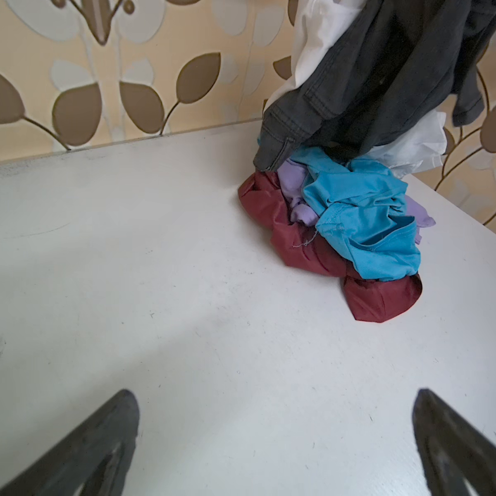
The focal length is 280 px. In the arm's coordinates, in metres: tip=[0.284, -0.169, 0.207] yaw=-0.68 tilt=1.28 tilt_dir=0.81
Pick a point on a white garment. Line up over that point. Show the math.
White garment: at (314, 42)
Where the gripper would land: (220, 492)
Offset right in the picture ≈ 0.037 m
Offset up in the picture ≈ 0.344 m
Picture right, in the arm's axes = (cos(yaw), sin(yaw)) = (cos(-0.68), sin(-0.68)) = (0.778, -0.629)
Picture up, in the arm's axes = (-sin(yaw), cos(yaw)) = (0.629, 0.778)
Move = offset right × picture right + offset up × picture up = 0.037 × (0.778, -0.629) + 0.344 × (0.629, 0.778) = (0.245, 0.244) m
New position = tip + move = (0.284, -0.169) + (0.245, 0.244) = (0.529, 0.075) m
Length of the move = √(0.245² + 0.244²) = 0.346 m
Lined up before moving (within 0.02 m)? 0.346 ≥ 0.02, so no
